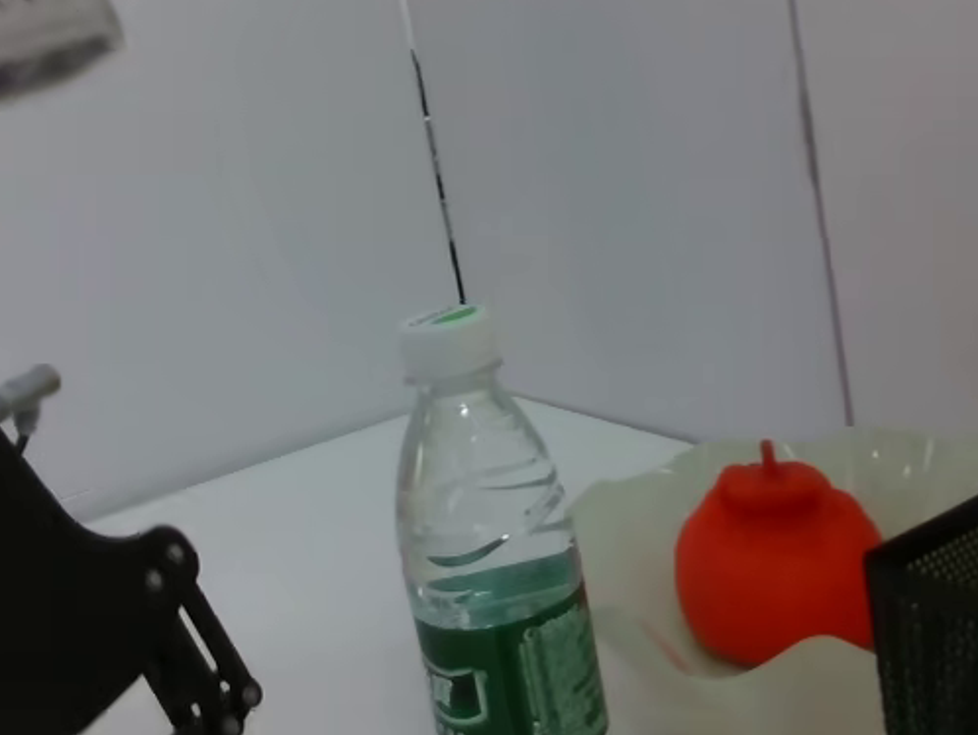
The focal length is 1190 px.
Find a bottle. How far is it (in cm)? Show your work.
Location: (489, 563)
Opposite edges: (401, 548), (565, 516)
Size in the image = √((565 − 401)² + (548 − 516)²) = 167 px
True size ≈ 5.5 cm
Depth = focal length × true size ÷ size in the image = 1190 × 5.5 ÷ 167 = 39.2 cm
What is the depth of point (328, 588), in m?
0.643
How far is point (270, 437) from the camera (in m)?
0.912
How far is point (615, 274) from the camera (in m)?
0.784
